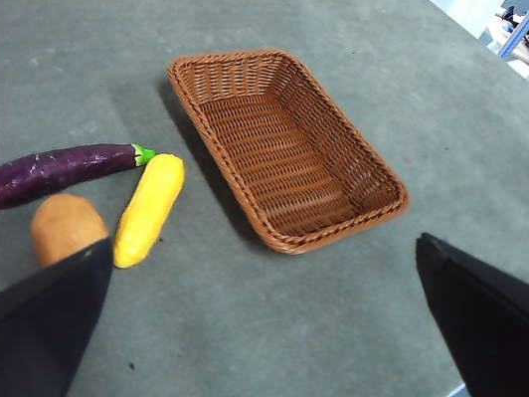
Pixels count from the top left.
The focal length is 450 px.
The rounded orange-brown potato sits 29.0 cm from the gripper's fingertips.
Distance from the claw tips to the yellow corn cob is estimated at 31.8 cm.
